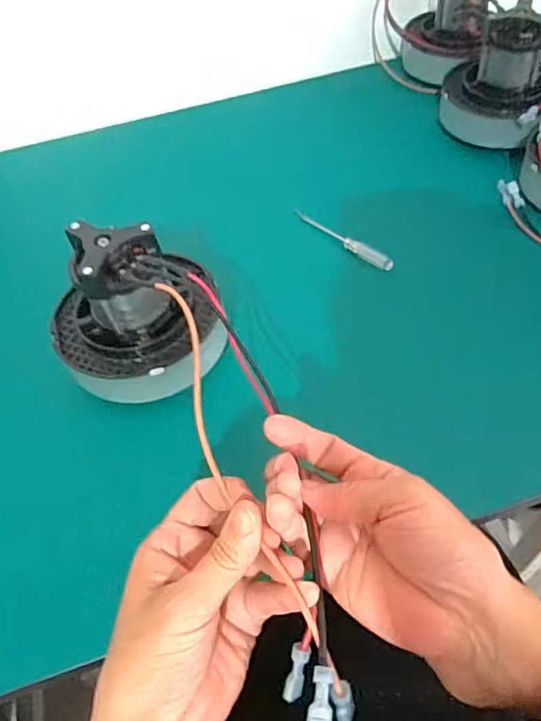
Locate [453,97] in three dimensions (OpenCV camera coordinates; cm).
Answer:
(19.7, -27.9, 57.9)

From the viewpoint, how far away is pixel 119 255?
14.66 inches

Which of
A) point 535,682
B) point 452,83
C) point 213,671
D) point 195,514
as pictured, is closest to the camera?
point 535,682

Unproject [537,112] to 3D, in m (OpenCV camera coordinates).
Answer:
(0.262, -0.240, 0.522)

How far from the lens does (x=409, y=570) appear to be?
0.222 metres

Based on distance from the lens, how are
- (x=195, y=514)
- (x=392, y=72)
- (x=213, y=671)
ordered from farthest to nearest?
(x=392, y=72) → (x=195, y=514) → (x=213, y=671)

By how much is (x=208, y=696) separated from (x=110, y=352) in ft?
0.811

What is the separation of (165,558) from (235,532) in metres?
0.045

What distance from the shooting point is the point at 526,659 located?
0.698 ft

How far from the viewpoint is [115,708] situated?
22.2cm

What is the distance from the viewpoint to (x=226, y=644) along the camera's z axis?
9.85 inches

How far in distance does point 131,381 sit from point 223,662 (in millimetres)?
208

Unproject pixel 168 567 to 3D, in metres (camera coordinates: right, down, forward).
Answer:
(-0.048, 0.100, 0.255)

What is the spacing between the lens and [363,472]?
0.270 metres

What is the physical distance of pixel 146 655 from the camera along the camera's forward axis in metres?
0.224

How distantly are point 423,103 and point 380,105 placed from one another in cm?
4.8

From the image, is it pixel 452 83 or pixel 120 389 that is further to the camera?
pixel 452 83

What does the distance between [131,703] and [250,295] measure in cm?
33.3

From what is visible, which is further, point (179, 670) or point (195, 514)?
point (195, 514)

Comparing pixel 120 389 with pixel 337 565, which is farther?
pixel 120 389

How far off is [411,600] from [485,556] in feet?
0.122

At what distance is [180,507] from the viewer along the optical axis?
274mm

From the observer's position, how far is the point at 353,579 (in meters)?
0.240
